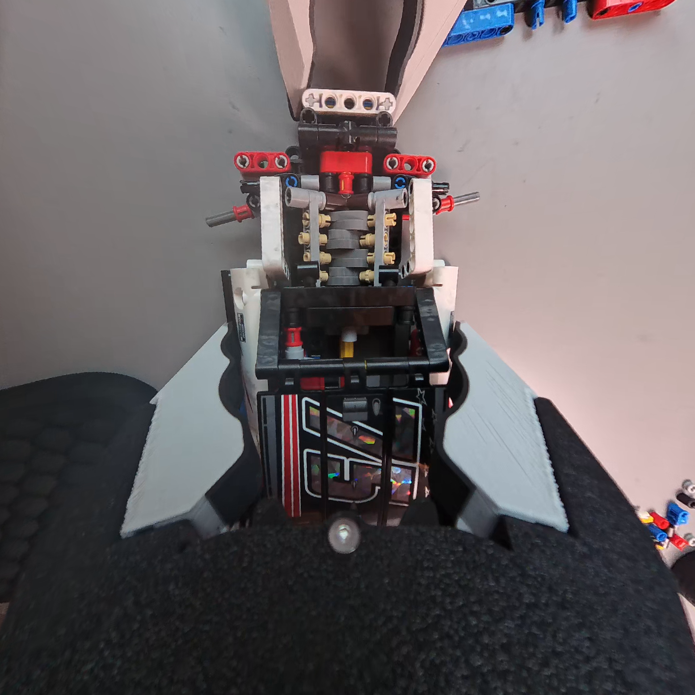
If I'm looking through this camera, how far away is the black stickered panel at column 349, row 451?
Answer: Around 11.4cm.
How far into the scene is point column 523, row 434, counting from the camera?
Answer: Approximately 7.5cm.
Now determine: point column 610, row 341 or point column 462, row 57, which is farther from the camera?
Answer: Probably point column 610, row 341.
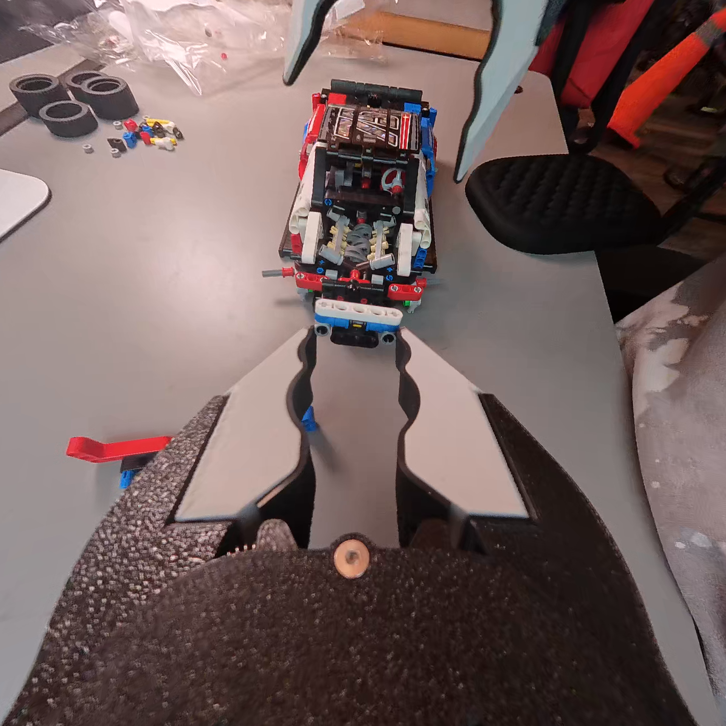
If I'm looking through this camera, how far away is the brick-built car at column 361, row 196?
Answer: Around 21.3cm.
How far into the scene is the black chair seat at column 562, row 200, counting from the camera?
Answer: Approximately 28.4cm.
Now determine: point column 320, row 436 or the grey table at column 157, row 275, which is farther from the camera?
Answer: Probably the grey table at column 157, row 275.
